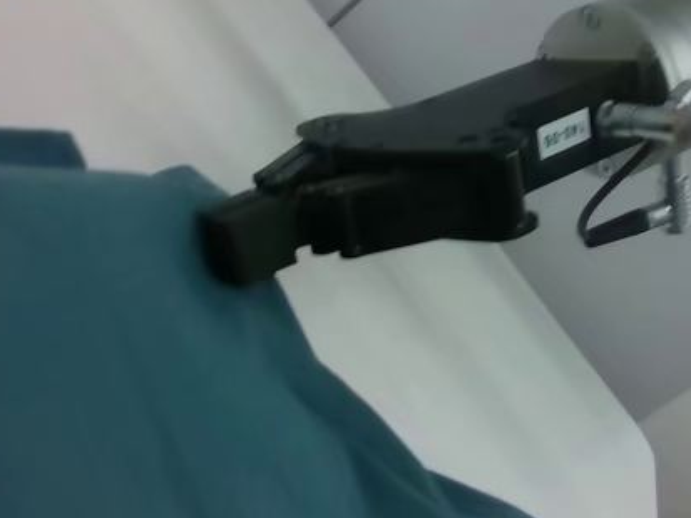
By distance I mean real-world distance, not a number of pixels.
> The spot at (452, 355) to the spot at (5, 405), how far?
29.9 cm
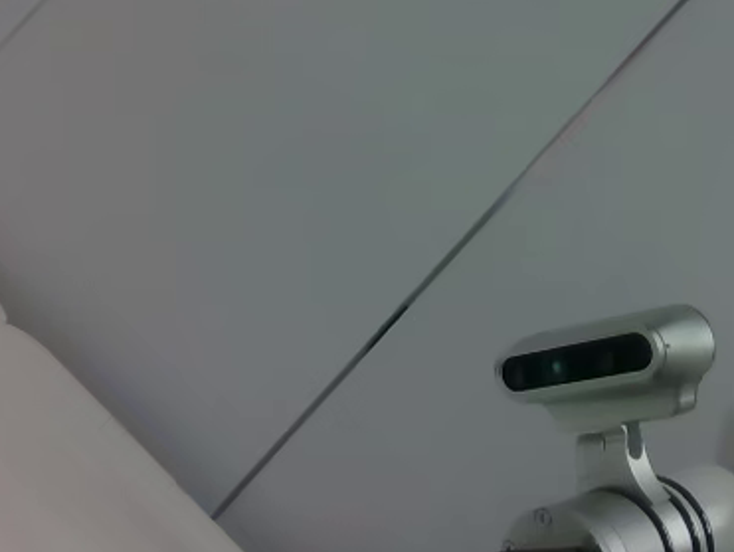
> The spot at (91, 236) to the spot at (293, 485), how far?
25.0 cm
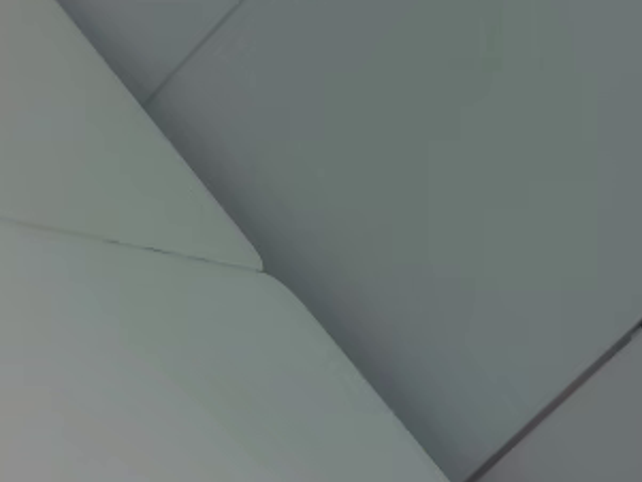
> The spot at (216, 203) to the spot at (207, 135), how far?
7.6 cm
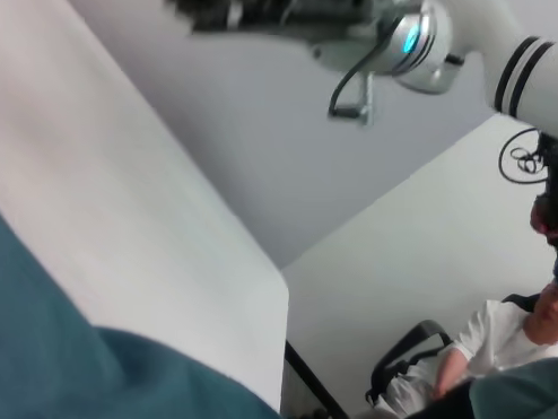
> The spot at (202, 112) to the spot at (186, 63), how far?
5.3 cm
